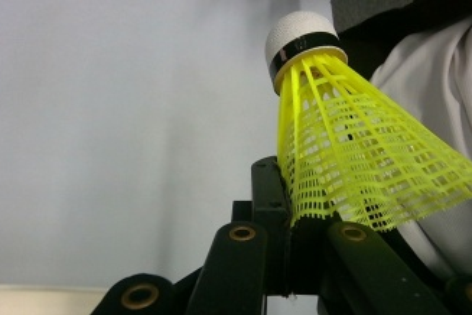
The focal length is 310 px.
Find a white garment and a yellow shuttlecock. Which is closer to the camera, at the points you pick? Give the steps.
White garment: pixel (466, 74), depth ≈ 33.5 cm
Yellow shuttlecock: pixel (363, 150), depth ≈ 8.4 cm
Depths: 8.4 < 33.5
Answer: yellow shuttlecock
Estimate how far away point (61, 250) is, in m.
0.29
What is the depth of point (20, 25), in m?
0.37
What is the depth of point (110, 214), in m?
0.31
